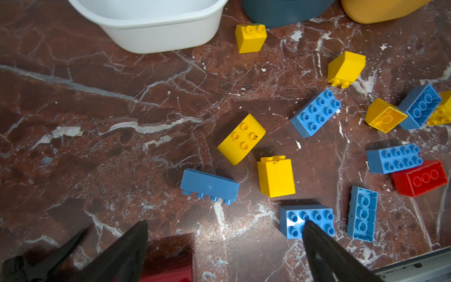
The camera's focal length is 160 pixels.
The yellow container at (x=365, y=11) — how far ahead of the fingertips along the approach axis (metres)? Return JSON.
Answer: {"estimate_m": 0.227}
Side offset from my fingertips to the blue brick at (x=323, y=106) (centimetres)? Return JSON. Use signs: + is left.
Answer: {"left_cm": -13.8}
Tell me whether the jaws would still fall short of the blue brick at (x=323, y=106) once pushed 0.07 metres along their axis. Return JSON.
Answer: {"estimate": true}
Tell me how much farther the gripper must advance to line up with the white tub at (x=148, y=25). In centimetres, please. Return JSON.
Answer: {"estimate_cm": 12.1}
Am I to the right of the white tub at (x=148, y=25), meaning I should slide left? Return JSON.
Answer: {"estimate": true}
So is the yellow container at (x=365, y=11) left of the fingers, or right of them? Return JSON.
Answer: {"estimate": "right"}
